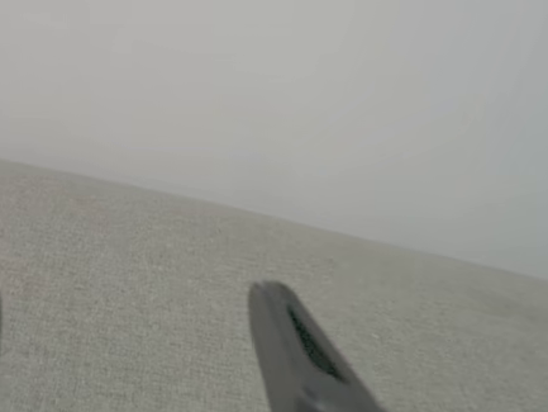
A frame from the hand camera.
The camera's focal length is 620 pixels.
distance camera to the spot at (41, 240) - 37.0 cm
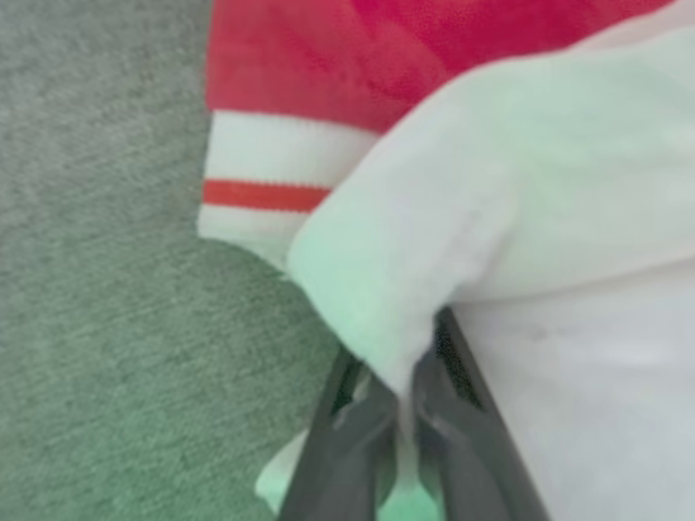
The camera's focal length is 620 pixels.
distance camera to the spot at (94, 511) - 10.7 cm
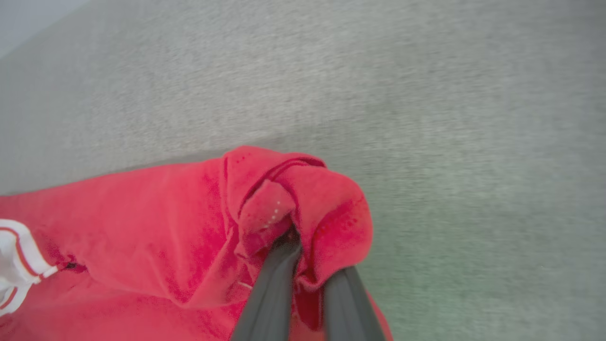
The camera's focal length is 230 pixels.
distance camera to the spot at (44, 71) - 26.0 cm
